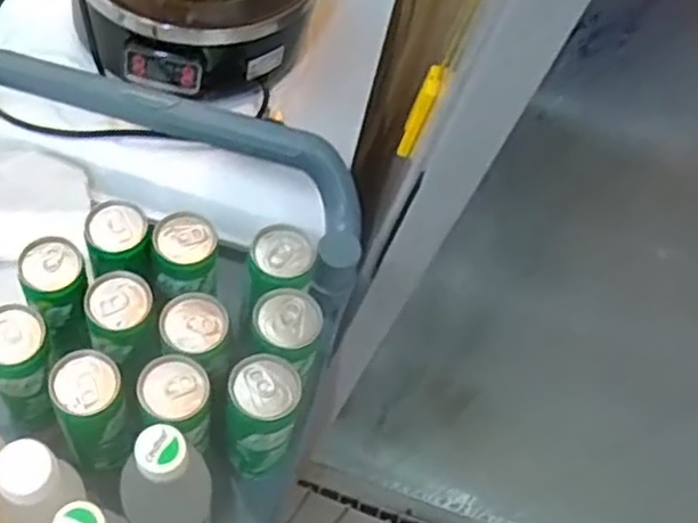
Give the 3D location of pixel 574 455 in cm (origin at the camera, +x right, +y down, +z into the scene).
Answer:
(29.2, 26.6, 113.3)

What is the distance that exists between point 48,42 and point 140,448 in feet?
1.984

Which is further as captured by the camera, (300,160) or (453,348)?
(453,348)

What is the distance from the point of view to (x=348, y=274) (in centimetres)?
75.7

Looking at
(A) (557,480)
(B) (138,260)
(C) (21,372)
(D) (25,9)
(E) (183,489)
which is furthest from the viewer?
(A) (557,480)

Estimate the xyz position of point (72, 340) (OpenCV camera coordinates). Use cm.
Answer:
(-24.5, 6.9, 64.8)

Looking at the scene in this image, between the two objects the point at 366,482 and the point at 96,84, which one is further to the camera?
the point at 366,482

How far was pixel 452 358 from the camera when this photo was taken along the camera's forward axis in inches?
37.78

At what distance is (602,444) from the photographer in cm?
110.3

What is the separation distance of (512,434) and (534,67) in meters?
0.688

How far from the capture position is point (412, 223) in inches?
28.58

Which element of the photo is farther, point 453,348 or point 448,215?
point 453,348

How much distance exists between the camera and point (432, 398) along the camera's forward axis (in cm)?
99.9

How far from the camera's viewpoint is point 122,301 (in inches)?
23.62

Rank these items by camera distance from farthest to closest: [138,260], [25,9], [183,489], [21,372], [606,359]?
[606,359] > [25,9] > [138,260] > [21,372] > [183,489]

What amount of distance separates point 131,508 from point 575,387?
70.6 centimetres

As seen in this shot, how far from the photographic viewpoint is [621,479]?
1.122 meters

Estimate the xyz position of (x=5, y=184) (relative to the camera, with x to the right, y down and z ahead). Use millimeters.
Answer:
(-358, -84, 756)

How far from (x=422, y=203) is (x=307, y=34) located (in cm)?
37.4

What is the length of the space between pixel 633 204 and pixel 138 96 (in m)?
0.549

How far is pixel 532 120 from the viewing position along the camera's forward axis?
621mm

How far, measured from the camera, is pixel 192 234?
0.639 meters

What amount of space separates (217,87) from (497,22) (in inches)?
16.20
